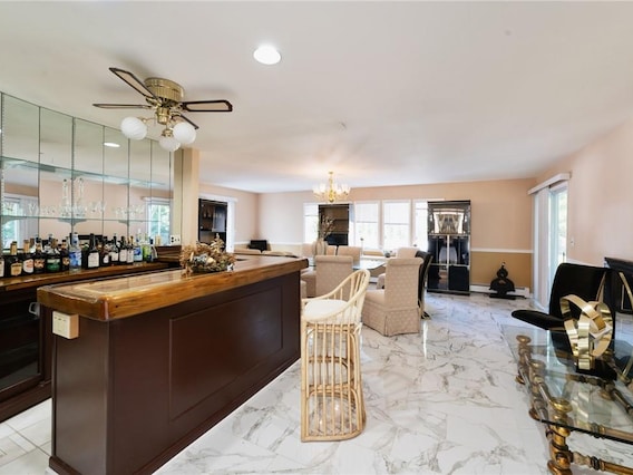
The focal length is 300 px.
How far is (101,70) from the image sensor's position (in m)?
2.05

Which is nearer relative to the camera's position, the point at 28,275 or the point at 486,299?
the point at 28,275

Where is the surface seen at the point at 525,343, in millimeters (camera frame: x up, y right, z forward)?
(-873, 1712, 2521)

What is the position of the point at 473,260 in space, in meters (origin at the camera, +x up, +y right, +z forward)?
(-0.49, 3.37, 6.62)

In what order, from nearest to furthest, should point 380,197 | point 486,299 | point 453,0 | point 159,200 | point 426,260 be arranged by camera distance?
point 453,0
point 159,200
point 426,260
point 486,299
point 380,197

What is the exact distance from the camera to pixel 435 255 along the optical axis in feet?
21.2

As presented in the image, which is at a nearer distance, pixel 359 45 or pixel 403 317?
pixel 359 45

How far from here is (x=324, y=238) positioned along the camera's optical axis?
24.9 feet

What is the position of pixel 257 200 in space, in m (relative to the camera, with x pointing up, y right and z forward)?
(1.08, -1.70, 8.76)

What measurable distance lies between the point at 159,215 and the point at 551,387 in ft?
13.1

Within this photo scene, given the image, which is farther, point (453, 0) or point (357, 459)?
point (357, 459)

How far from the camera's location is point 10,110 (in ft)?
8.11

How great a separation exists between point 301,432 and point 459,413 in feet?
3.85

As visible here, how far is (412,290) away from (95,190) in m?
3.78

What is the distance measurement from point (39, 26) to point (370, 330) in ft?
13.3

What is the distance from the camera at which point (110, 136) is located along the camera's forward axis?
10.7 feet

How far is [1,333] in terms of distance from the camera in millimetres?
2070

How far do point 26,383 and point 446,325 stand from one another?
177 inches

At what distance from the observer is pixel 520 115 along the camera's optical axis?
2.79 metres

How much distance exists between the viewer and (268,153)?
13.8 feet

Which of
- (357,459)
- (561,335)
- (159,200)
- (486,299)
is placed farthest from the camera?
(486,299)

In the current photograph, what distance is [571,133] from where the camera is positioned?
10.7 ft

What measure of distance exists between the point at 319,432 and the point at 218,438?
0.64 meters
